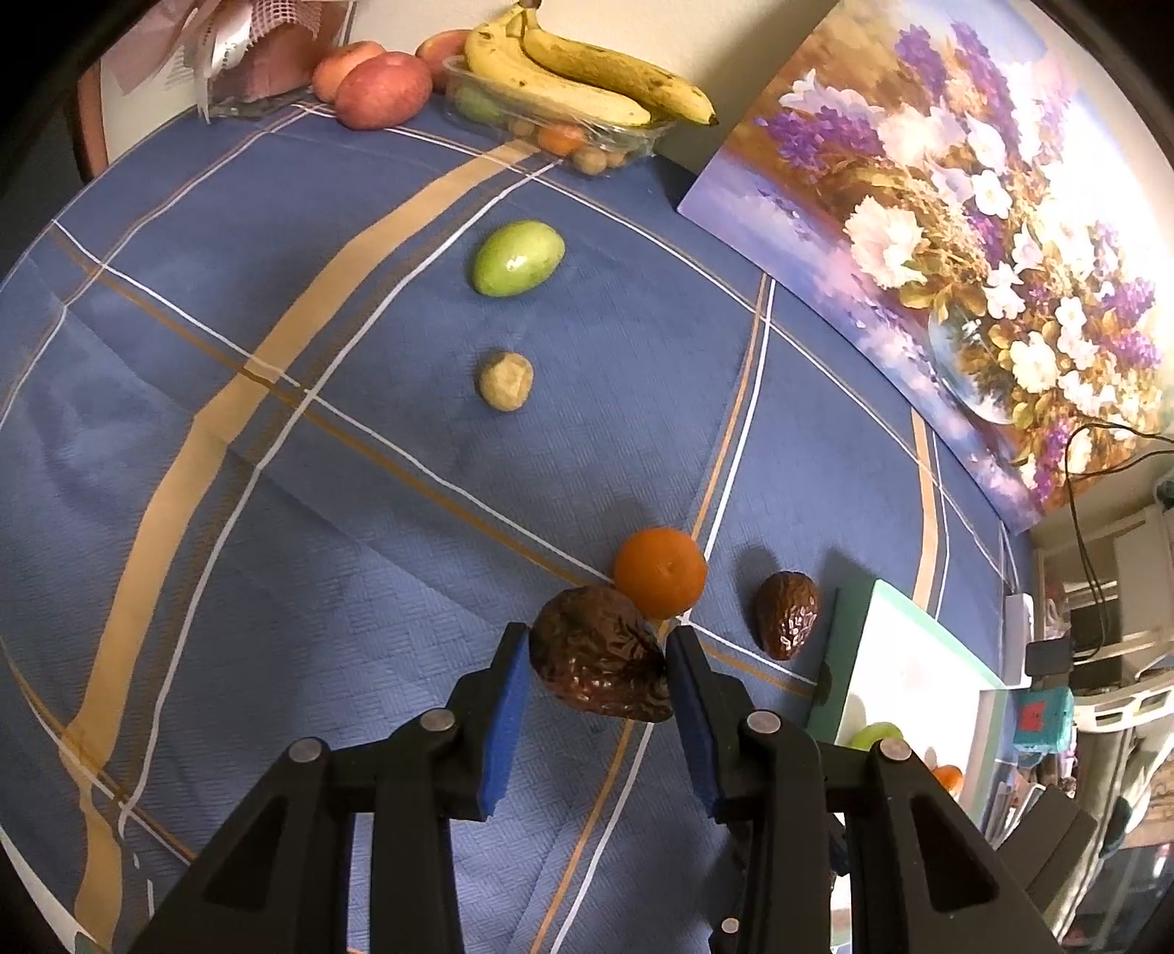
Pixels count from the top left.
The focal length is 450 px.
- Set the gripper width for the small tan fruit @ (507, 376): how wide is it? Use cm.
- 2.3 cm or so.
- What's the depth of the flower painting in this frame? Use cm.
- Its depth is about 22.5 cm.
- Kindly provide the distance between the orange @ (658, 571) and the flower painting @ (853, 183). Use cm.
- Estimated: 32.2 cm.
